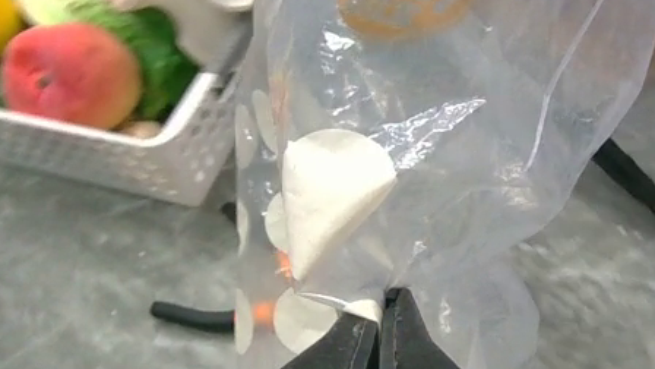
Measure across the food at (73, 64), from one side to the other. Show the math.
True size ≈ 6.3 cm
Opposite edges: (62, 121), (82, 23)
Size in the image = √((82 - 62)² + (121 - 23)²) = 100 px
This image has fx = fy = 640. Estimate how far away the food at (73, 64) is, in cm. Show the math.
Distance from the camera = focal length × true size / size in the image = 640 × 6.3 / 100 = 40.3 cm
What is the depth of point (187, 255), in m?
0.433
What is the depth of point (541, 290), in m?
0.400
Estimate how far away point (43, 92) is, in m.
0.395
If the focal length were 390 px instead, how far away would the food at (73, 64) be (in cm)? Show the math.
Distance from the camera = focal length × true size / size in the image = 390 × 6.3 / 100 = 24.6 cm
